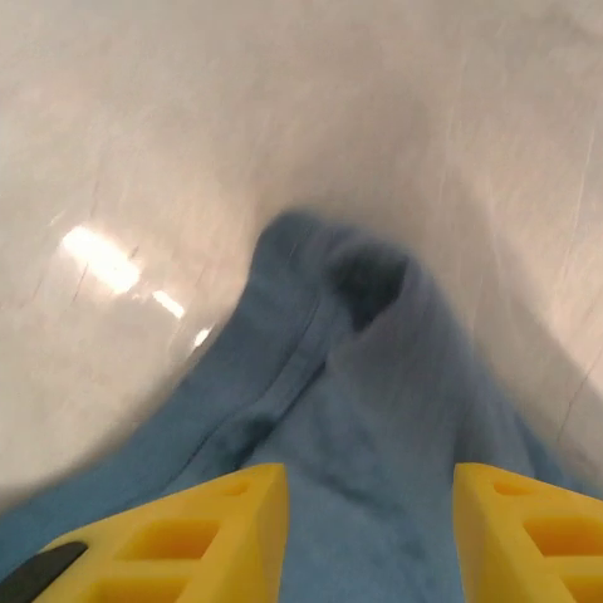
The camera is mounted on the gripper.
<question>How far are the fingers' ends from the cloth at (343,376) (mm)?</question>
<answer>50</answer>
